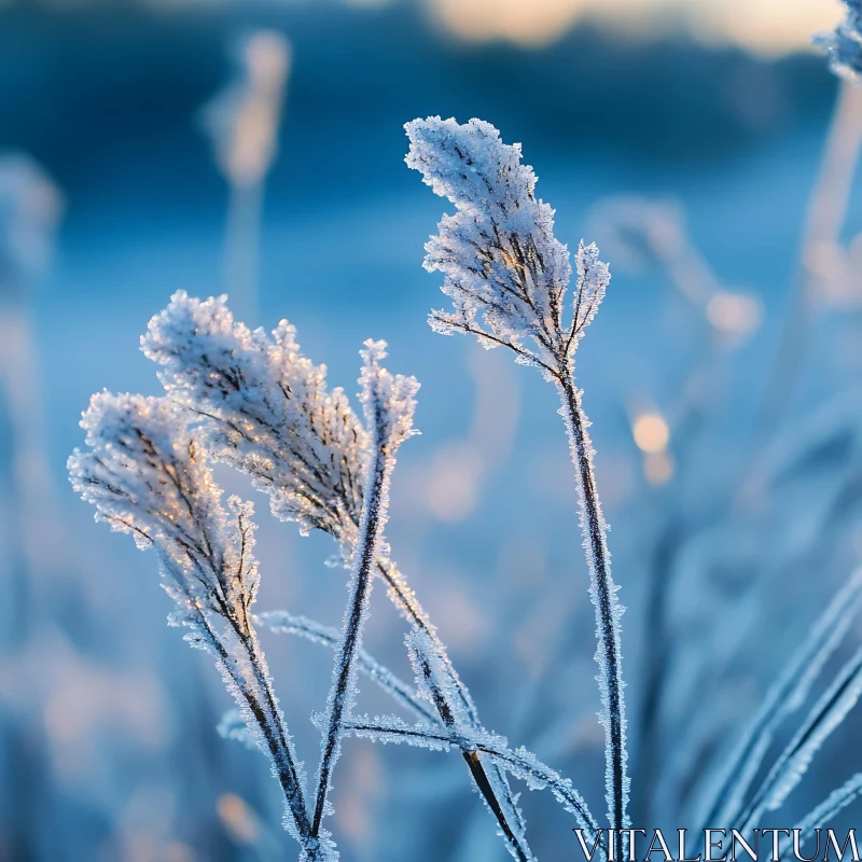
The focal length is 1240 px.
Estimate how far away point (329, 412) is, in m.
0.306
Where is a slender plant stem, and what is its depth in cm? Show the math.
Position in the image: (353, 617)
Edges: (315, 834), (379, 404)
Apparent size = √((379 − 315)² + (834 − 404)²) = 435 px
Real size ≈ 10.5 cm
Distance = focal length × real size ÷ apparent size = 1240 × 10.5 ÷ 435 = 29.9 cm
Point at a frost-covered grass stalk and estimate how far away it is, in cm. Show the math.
Position in the image: (296, 455)
Edges: (180, 291), (529, 856)
Apparent size = √((529 − 180)² + (856 − 291)²) = 664 px
Real size ≈ 16.0 cm
Distance = focal length × real size ÷ apparent size = 1240 × 16.0 ÷ 664 = 29.9 cm
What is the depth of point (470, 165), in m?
0.292
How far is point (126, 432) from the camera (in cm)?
28.7
